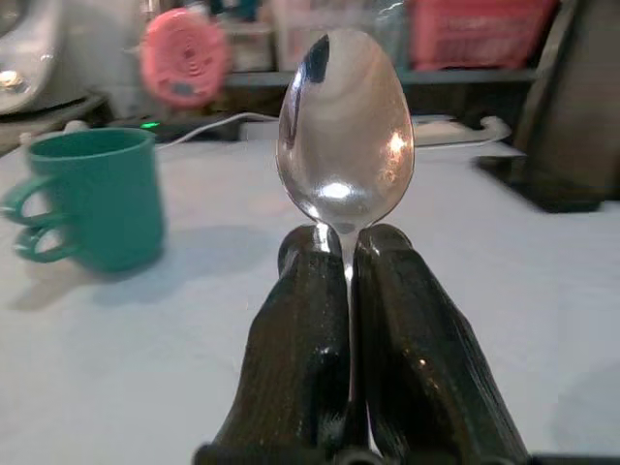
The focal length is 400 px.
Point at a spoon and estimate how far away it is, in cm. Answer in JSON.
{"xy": [344, 130], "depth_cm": 11.1}
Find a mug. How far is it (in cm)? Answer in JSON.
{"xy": [92, 199], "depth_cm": 24.3}
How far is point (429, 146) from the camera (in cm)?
57.0
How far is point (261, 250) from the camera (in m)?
0.32
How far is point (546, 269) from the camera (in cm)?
29.8
